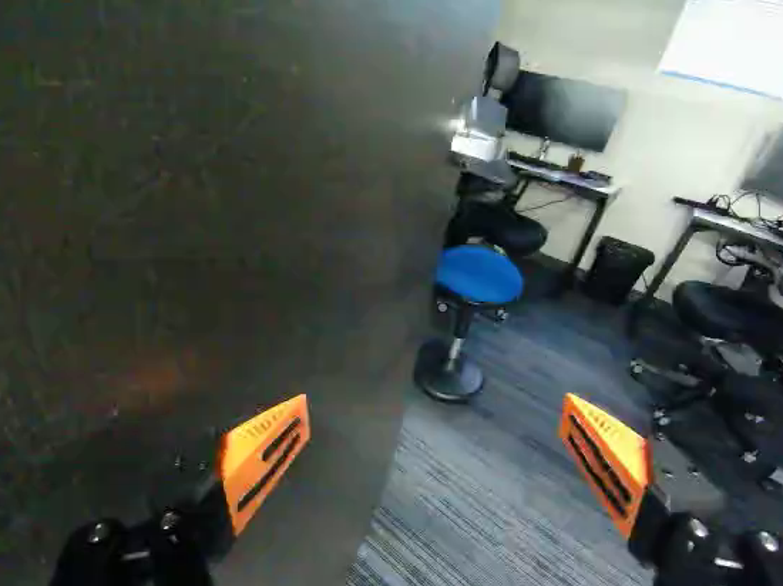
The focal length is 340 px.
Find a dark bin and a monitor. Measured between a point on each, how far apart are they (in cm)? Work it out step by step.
Dark bin: pixel (621, 262), depth ≈ 235.5 cm
Monitor: pixel (561, 110), depth ≈ 225.9 cm
Offset in the image plane ≈ 109.9 cm
Depth offset = 235.5 - 225.9 = 9.6 cm
Straight-line distance = sqrt(offset in the image plane^2 + depth offset^2) = sqrt(109.9^2 + 9.6^2) = 110.3 cm
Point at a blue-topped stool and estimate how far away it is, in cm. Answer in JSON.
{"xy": [476, 276], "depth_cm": 115.8}
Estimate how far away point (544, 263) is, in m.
2.837
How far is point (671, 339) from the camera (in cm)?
220.6
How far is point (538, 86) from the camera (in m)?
2.268
